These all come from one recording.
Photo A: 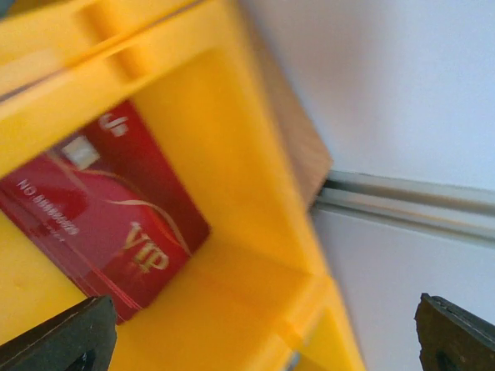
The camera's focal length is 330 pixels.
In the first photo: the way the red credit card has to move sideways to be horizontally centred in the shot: right.
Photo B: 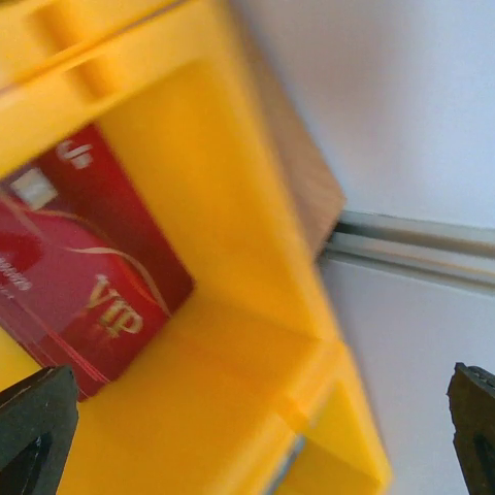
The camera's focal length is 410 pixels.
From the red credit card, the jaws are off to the right as seen in the photo.
